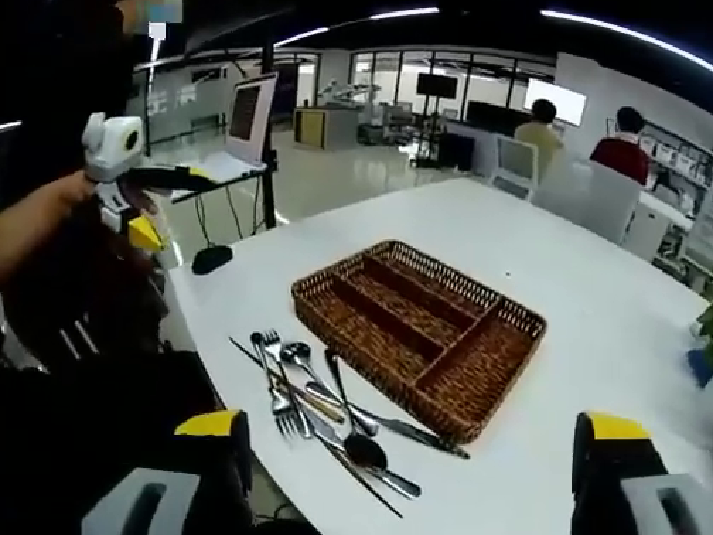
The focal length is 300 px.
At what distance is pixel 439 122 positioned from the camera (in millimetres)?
4311

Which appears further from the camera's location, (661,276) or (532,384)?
(661,276)

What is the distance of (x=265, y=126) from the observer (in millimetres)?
659

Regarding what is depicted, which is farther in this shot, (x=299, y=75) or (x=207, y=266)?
(x=299, y=75)

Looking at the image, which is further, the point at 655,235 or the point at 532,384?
the point at 655,235

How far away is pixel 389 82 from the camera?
5.258 metres

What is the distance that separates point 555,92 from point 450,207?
2.438 m

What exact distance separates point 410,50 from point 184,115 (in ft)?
15.197

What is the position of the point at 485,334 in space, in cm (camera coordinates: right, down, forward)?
(20.9, 11.0, 44.2)

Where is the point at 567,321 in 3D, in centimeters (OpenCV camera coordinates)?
(41.1, 10.5, 46.8)

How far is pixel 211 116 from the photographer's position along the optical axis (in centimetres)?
494.1

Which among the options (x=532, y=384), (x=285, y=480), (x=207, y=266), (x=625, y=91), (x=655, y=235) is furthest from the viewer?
(x=625, y=91)

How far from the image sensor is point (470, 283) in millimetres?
501

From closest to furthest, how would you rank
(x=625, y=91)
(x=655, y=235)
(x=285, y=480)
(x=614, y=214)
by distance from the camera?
(x=285, y=480)
(x=614, y=214)
(x=655, y=235)
(x=625, y=91)

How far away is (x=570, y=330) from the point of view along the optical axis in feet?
1.470

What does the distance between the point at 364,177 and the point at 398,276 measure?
3.193 m

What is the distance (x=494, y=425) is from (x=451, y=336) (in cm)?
16.1

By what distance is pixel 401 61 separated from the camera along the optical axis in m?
4.930

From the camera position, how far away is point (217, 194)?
309.6cm

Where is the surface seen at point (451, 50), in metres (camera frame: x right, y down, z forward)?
(1.598, -4.220, 4.374)

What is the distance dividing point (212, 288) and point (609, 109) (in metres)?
5.471

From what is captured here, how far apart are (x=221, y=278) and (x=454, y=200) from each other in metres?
0.779

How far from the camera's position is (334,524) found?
0.732 feet
